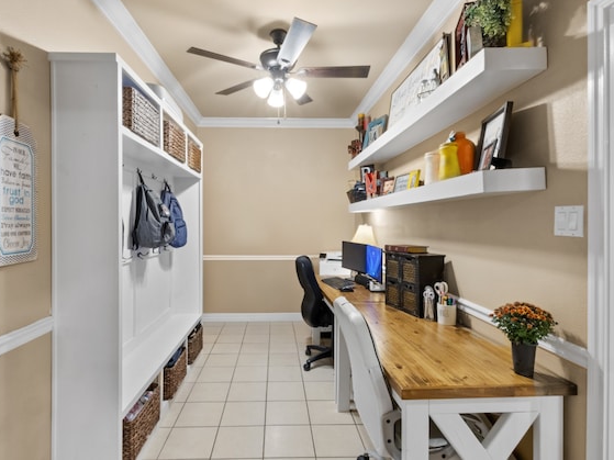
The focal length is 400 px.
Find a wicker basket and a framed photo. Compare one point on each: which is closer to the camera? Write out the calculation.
Wicker basket: pixel (140, 114), depth ≈ 197.8 cm
Framed photo: pixel (420, 81), depth ≈ 245.2 cm
Comparison: 197.8 < 245.2
Answer: wicker basket
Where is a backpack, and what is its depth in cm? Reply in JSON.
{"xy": [151, 220], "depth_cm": 244.9}
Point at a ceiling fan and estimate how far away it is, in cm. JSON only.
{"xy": [283, 66], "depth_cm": 253.8}
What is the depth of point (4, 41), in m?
1.49
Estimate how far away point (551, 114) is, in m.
1.53
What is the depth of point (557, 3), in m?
1.50
